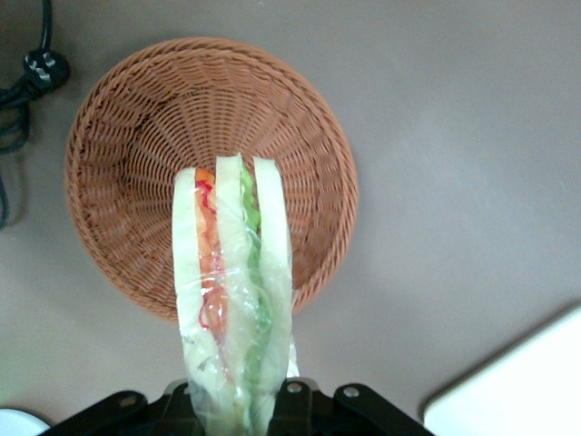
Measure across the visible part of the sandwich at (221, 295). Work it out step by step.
Actual size ≈ 4.4 cm
Edges: (176, 298), (292, 292)
Size in pixels = √((292 - 176)² + (298 - 292)²) = 116 px
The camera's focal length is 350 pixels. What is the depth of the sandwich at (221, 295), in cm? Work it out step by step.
Distance from the camera = focal length × actual size / size in pixels = 350 × 4.4 / 116 = 13.3 cm
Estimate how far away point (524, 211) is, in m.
0.385
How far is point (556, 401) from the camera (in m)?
0.438
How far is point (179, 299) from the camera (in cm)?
13.0
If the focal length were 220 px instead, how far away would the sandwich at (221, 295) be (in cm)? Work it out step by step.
Distance from the camera = focal length × actual size / size in pixels = 220 × 4.4 / 116 = 8.3 cm
